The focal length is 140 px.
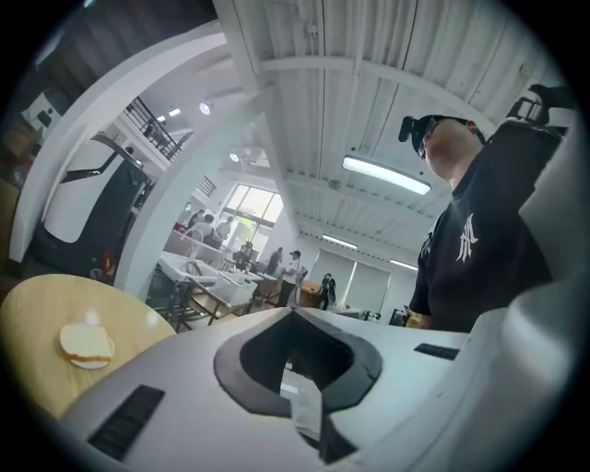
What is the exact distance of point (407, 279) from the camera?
3774 millimetres

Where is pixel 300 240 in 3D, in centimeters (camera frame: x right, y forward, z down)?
(18.8, 439.4, 13.0)

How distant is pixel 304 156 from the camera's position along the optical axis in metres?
2.061

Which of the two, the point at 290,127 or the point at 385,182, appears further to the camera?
the point at 385,182

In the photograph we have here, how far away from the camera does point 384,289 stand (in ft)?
12.586

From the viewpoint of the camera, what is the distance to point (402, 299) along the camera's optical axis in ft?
11.936

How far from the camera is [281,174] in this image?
7.836ft

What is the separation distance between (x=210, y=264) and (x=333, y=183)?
2144 millimetres

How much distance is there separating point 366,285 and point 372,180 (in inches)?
129.84

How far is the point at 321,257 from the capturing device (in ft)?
14.095

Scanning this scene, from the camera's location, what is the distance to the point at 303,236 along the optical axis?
4.421m

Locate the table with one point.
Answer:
[38, 312]

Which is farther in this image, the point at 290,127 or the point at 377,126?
the point at 290,127

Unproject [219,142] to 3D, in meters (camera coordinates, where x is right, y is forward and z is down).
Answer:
(-0.617, 0.937, -0.771)

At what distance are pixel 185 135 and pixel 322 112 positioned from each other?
761.2cm

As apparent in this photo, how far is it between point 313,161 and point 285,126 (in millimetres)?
708

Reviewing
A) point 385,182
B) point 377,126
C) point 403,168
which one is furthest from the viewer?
point 385,182

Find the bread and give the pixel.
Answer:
[86, 342]

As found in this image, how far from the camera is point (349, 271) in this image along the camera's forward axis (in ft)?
13.510
